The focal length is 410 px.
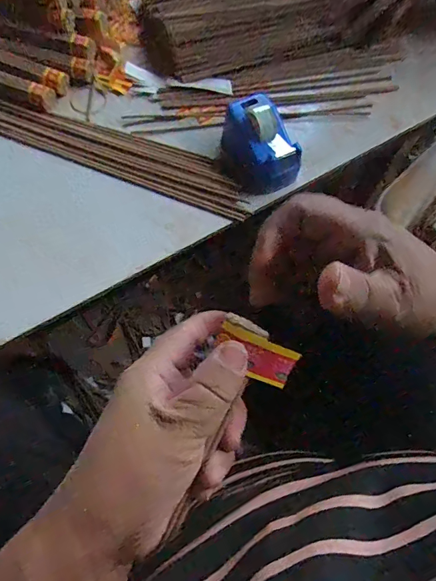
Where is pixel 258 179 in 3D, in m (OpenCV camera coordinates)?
(0.044, -0.122, 0.448)

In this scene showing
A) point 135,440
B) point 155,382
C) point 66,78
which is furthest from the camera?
point 66,78

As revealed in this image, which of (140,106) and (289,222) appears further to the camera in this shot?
(140,106)

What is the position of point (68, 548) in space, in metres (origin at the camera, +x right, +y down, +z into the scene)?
(-0.061, 0.106, 0.167)

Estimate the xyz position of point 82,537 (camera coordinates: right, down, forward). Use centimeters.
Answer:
(-5.5, 10.1, 16.6)

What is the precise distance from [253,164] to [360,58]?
25.7 centimetres

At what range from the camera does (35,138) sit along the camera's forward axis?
0.467 metres

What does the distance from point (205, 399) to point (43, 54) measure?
1.741 feet

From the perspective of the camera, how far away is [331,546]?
6.82 inches

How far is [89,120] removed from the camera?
48.6 cm

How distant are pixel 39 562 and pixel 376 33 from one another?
2.135 ft

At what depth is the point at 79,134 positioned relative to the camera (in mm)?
475

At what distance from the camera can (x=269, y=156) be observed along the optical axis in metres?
0.436

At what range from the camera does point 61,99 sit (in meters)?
0.496

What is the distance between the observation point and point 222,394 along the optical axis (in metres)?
0.184

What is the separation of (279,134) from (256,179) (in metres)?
0.055

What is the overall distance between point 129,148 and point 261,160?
0.516ft

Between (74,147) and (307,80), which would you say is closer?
(74,147)

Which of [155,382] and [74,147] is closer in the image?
[155,382]

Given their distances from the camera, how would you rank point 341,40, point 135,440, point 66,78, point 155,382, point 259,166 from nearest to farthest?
1. point 135,440
2. point 155,382
3. point 259,166
4. point 66,78
5. point 341,40

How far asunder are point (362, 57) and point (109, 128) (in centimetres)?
35.5

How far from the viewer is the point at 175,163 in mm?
478

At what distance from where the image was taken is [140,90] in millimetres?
511
